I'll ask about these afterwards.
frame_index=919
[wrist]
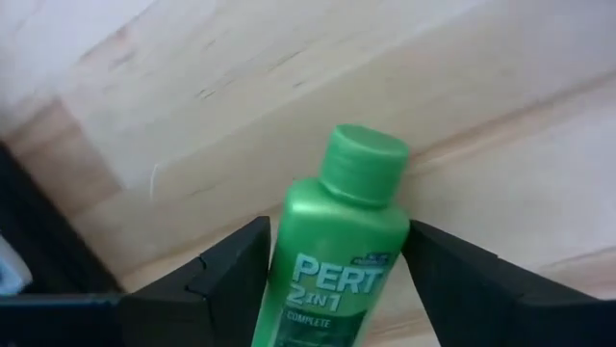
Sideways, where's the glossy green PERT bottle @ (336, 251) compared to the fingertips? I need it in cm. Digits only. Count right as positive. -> -0.3
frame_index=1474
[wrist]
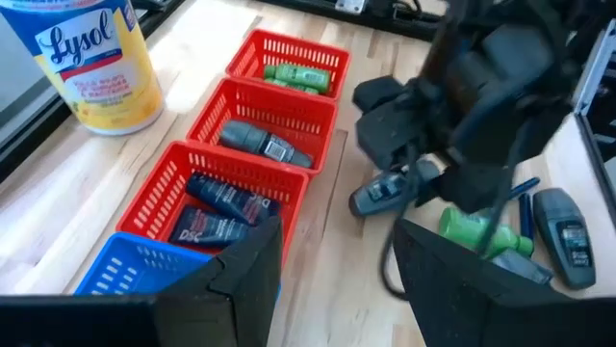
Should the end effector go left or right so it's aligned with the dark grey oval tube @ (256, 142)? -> left
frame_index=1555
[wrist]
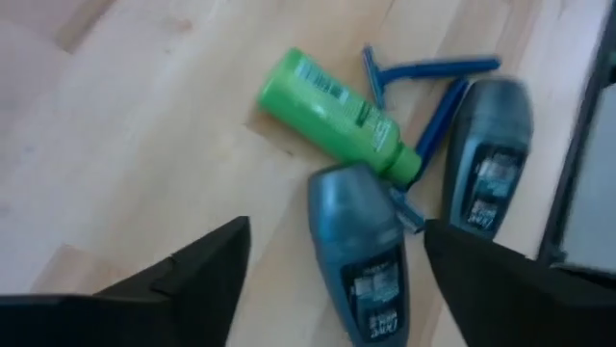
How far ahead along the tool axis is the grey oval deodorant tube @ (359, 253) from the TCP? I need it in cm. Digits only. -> 2.9
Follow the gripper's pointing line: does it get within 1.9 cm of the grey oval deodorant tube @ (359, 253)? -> No.
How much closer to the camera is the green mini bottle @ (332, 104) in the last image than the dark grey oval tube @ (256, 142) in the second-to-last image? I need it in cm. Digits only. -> 18.9
